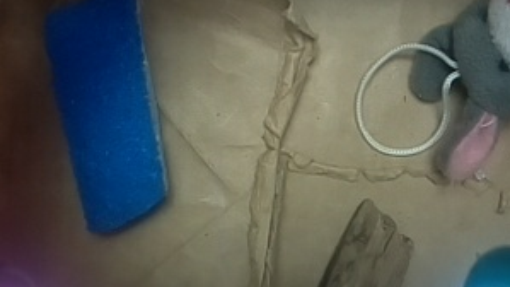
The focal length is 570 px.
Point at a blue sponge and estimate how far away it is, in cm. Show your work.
Location: (106, 99)
Edge pixels: (62, 116), (154, 99)
Apparent size = √((154 − 62)² + (116 − 99)²) = 94 px
Actual size ≈ 2.9 cm
Depth = focal length × actual size ÷ apparent size = 570 × 2.9 ÷ 94 = 17.6 cm
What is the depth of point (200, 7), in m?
0.187
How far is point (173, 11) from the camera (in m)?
0.188
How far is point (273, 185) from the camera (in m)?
0.186
